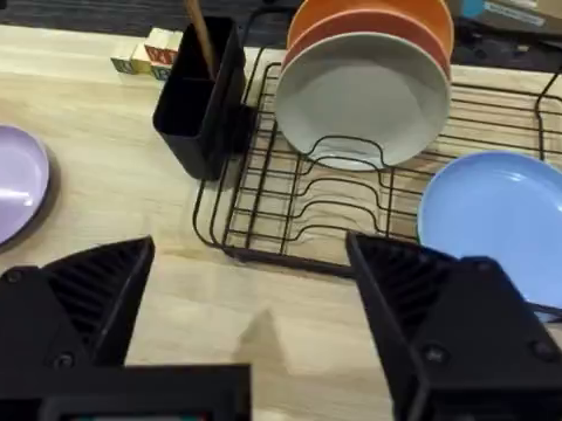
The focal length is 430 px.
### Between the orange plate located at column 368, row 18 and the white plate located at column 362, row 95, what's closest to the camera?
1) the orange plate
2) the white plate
1

